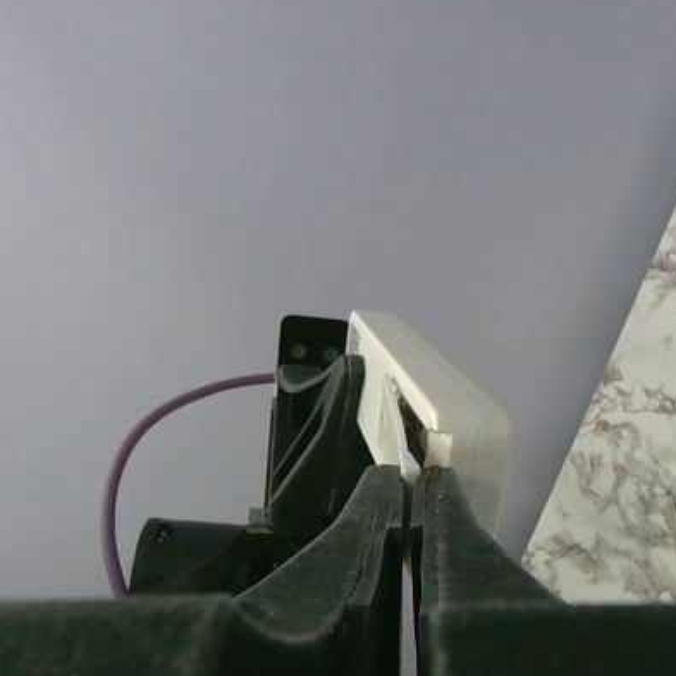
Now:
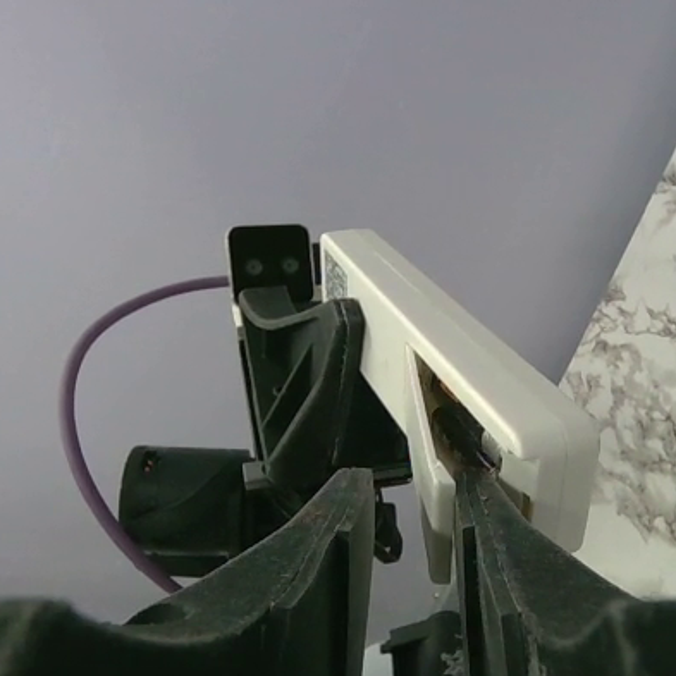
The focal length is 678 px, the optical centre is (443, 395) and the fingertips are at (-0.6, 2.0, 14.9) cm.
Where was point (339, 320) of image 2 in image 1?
[344, 370]
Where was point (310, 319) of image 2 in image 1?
[326, 377]
